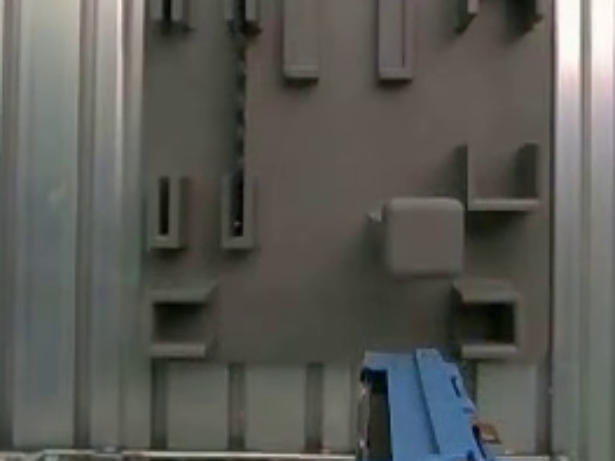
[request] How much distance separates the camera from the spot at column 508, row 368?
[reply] Approximately 18.7 in.
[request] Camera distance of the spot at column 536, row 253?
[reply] 18.5 in or so.
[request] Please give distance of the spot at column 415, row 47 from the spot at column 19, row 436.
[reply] I'd say 11.1 in.
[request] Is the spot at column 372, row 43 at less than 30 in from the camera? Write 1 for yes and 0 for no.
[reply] 1
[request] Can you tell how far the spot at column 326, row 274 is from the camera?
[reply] Roughly 18.5 in.
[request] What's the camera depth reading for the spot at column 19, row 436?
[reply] Around 19.1 in.
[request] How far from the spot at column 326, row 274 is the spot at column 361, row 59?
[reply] Estimated: 4.3 in.
